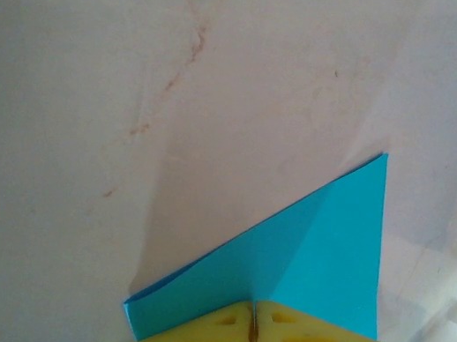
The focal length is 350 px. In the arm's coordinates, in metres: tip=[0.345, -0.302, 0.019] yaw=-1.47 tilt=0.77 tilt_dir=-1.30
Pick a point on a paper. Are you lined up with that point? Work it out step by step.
Paper: pixel (310, 259)
Spot straight below the gripper: (249, 316)
Offset right in the image ≈ 0.024 m
Offset up in the image ≈ 0.009 m
Image right, in the arm's axes = (cos(yaw), sin(yaw)) = (cos(-1.47), sin(-1.47)) = (0.101, -0.995)
Image up, in the arm's axes = (-sin(yaw), cos(yaw)) = (0.995, 0.101)
Move = offset right × image right + offset up × image up = 0.024 × (0.101, -0.995) + 0.009 × (0.995, 0.101) = (0.011, -0.023) m
Target = tip + move = (0.345, -0.302) + (0.011, -0.023) = (0.356, -0.325) m
Distance to move = √(0.011² + (-0.023)²) = 0.025 m
Lined up (within 0.02 m)? 0.025 ≥ 0.02, so no
